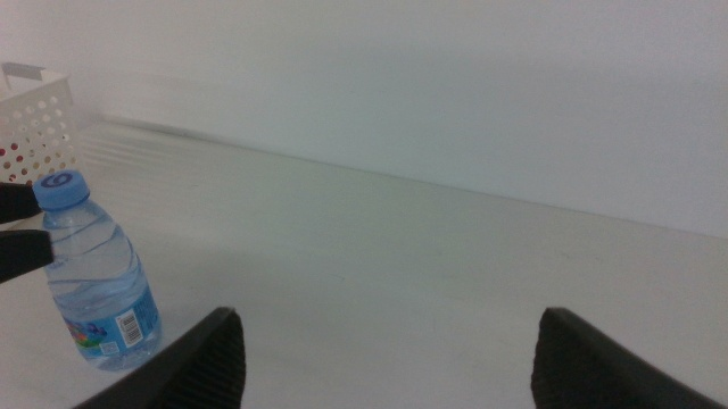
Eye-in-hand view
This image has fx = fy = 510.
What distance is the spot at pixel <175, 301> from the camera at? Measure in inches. about 19.1 inches
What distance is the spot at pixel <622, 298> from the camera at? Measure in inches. about 18.7 inches
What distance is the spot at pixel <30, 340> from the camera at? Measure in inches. about 17.8 inches
